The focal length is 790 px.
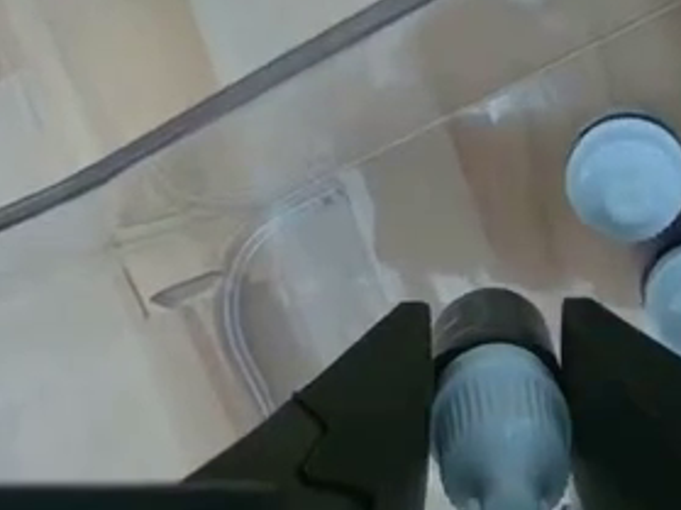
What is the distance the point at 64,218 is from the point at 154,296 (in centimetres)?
2.8

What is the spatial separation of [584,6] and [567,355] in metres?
0.07

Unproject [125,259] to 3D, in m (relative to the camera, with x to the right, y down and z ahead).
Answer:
(-0.048, 0.001, 0.188)

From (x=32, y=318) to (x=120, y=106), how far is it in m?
0.06

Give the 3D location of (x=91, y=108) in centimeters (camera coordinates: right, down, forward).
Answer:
(-5.5, -3.3, 18.1)

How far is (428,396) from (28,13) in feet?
0.46

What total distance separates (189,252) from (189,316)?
0.01 metres

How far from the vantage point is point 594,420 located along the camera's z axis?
0.289ft

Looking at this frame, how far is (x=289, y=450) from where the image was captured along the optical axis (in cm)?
6.8

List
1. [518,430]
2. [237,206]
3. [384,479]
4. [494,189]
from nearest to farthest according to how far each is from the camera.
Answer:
[384,479] → [518,430] → [494,189] → [237,206]

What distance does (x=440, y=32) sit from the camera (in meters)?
0.15

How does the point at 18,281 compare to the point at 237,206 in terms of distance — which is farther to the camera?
the point at 18,281

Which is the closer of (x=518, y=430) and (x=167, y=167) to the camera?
(x=518, y=430)

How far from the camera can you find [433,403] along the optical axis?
9.4 centimetres

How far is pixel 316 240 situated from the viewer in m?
0.17

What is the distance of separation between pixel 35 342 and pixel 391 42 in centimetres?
11.6

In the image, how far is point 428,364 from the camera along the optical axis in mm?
89

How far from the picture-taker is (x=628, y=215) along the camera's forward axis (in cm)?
10.6

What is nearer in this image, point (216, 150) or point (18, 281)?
point (216, 150)

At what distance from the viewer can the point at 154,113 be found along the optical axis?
0.18 m

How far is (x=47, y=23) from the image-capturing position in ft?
0.59

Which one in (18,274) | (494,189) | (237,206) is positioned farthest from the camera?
(18,274)

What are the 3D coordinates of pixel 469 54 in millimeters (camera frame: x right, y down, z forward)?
(25, -39, 149)
